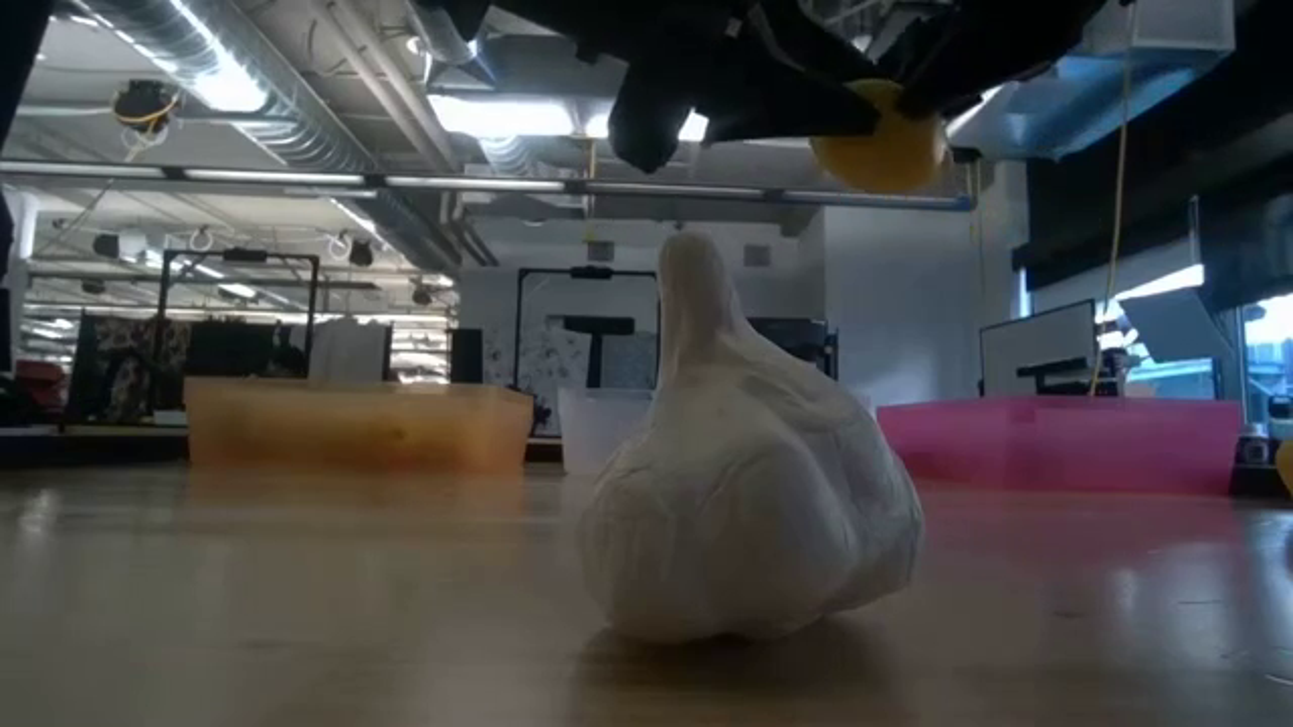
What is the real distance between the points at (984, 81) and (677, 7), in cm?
15.4
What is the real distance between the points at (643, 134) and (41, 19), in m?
0.397
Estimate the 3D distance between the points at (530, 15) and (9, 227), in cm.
34.2
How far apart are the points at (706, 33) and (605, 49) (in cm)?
9.8
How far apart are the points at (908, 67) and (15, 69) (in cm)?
51.2
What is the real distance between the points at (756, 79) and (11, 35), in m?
0.431
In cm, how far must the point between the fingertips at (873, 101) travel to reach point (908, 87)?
1.6
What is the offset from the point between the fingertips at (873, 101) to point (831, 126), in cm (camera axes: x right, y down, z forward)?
-2.5, 1.8, -1.6
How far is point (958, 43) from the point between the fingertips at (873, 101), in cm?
4.2
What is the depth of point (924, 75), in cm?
30.6
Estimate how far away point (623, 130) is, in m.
0.269
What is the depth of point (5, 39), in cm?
37.9
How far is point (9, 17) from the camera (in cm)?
37.8
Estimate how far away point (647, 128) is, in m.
0.265
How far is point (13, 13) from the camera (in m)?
0.379
